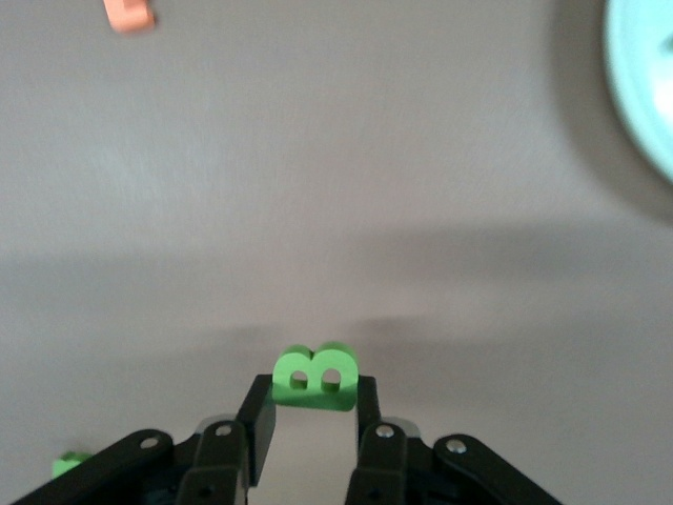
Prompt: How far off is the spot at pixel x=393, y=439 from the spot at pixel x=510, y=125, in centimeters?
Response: 16.9 cm

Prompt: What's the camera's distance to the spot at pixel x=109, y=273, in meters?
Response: 0.222 m

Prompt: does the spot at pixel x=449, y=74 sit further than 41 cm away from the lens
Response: No

